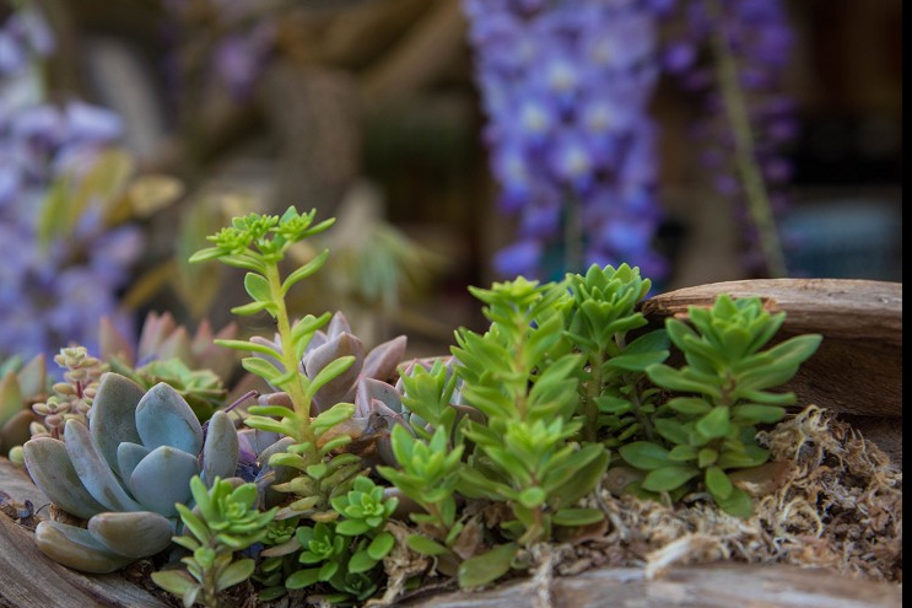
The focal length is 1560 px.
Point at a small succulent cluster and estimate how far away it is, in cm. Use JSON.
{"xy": [399, 435], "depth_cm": 38.1}
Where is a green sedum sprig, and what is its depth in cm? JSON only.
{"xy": [286, 367], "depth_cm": 39.4}
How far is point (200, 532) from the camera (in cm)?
38.4
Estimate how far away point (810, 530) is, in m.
0.385
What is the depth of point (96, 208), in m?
0.800
